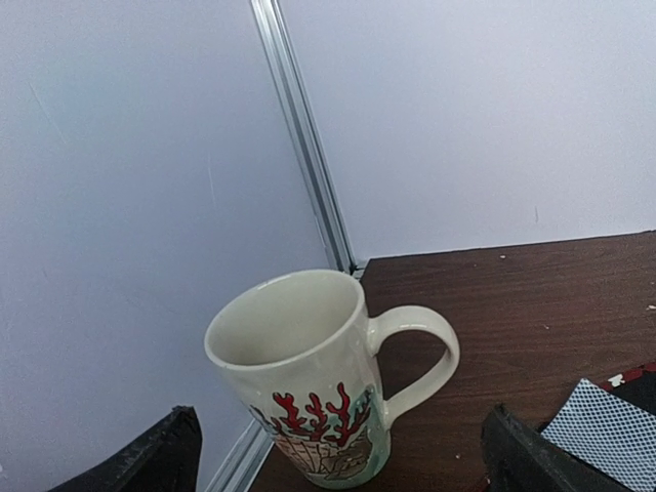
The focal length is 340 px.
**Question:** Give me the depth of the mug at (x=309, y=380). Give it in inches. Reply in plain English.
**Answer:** The camera sees the mug at (x=309, y=380) at a depth of 5.9 in.

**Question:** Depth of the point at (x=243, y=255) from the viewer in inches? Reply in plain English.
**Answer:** The depth of the point at (x=243, y=255) is 14.2 in.

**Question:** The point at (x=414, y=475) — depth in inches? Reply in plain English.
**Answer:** The range from the camera to the point at (x=414, y=475) is 8.0 in.

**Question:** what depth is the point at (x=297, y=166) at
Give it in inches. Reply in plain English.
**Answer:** The range from the camera to the point at (x=297, y=166) is 19.4 in.

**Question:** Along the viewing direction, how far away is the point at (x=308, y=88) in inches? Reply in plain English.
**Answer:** From where the picture was taken, the point at (x=308, y=88) is about 18.5 in away.

